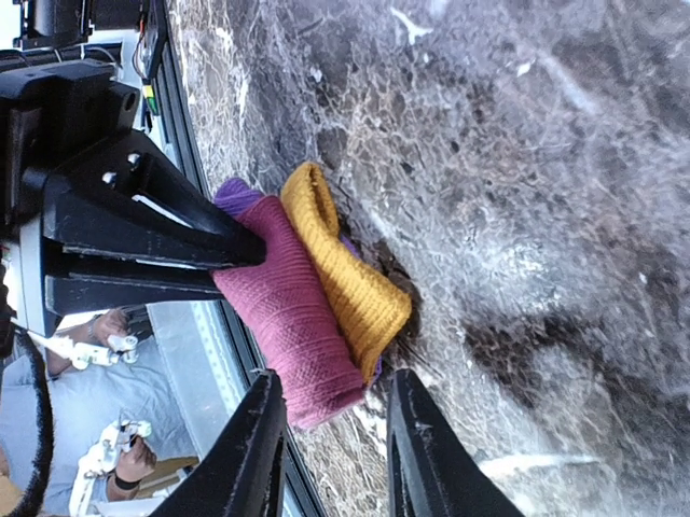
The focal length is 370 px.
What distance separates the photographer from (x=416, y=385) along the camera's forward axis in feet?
0.22

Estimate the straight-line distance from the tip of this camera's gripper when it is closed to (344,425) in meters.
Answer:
0.09

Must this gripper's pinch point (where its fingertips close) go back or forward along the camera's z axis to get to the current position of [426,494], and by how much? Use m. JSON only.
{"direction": "back", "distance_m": 0.035}

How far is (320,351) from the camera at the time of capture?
109 mm

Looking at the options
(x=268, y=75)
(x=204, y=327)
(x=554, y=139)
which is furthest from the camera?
(x=204, y=327)

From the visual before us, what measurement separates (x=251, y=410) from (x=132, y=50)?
20.40 inches

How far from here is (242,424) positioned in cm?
5.7

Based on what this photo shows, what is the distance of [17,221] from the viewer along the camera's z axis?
83mm

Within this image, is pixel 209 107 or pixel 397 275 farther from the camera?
pixel 209 107

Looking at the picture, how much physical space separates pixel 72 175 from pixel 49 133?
0.02 m

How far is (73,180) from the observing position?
86 mm

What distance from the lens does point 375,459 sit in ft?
0.47

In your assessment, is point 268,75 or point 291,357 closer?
point 291,357

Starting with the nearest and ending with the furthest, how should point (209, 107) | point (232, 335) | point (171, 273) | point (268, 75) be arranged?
point (171, 273) → point (268, 75) → point (209, 107) → point (232, 335)

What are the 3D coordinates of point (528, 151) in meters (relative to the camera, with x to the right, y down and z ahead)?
(0.043, -0.024, 0.072)

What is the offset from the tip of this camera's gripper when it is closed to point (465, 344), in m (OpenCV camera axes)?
(0.035, -0.006, 0.016)

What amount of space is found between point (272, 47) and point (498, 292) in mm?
135

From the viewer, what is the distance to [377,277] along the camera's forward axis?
0.11 metres

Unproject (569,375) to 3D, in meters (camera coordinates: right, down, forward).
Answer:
(0.056, 0.027, 0.072)

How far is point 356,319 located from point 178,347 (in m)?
0.40

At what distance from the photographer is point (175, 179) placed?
0.13m

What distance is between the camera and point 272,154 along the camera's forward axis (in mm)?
160

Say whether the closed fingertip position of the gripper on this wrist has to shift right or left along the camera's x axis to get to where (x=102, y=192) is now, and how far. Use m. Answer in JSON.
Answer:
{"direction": "left", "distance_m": 0.070}

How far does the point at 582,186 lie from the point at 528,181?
0.01 meters

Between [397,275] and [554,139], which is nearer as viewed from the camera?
[554,139]

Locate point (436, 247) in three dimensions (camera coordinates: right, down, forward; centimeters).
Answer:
(2.8, -0.3, 9.9)

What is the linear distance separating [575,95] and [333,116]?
0.266 ft
